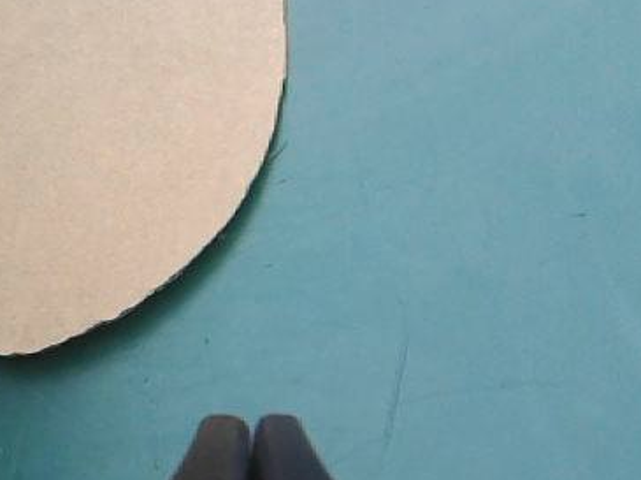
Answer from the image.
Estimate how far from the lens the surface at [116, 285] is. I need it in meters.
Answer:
0.241 metres.
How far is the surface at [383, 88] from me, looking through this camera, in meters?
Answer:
0.270 metres.
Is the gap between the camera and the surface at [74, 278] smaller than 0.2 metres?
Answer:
No.
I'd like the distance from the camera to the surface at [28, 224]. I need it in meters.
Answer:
0.248 metres.
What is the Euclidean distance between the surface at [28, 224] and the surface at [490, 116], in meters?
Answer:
0.141 metres.
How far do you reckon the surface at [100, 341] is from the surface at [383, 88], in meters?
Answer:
0.114 metres.
